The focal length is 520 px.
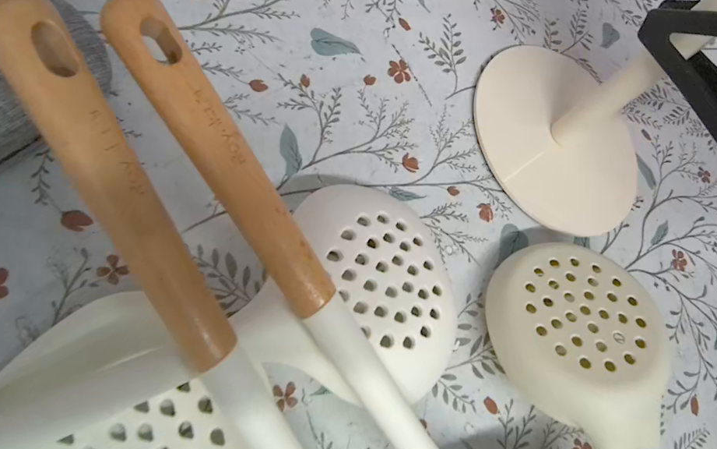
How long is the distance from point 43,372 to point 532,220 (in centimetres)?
25.7

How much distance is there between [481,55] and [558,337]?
0.613ft

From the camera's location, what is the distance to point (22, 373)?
0.201 meters

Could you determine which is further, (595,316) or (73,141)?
(595,316)

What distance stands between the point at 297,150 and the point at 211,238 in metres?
0.064

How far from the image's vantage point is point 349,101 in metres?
0.305

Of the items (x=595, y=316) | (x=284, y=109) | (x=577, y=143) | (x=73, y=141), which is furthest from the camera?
(x=577, y=143)

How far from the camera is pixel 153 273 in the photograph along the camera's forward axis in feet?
0.500

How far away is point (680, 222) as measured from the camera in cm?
36.6

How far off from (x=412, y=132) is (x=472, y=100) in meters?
0.054

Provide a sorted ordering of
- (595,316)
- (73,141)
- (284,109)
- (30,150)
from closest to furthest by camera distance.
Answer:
1. (73,141)
2. (30,150)
3. (595,316)
4. (284,109)

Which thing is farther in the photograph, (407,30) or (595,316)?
(407,30)

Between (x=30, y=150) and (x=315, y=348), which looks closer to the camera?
(x=315, y=348)

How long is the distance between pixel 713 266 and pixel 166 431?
36.8 centimetres

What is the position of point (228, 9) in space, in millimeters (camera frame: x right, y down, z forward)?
(-73, -115, 298)

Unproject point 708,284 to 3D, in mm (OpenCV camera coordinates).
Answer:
(251, 40, 357)

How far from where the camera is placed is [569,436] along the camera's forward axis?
0.939 feet

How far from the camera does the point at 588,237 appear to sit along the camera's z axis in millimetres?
333

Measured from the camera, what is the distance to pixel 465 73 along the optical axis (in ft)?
1.117

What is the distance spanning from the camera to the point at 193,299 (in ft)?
0.517

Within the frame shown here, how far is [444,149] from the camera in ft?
1.039

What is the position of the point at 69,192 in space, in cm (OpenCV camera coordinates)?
(-12.6, -1.5, 24.3)

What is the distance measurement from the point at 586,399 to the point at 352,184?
0.499 ft
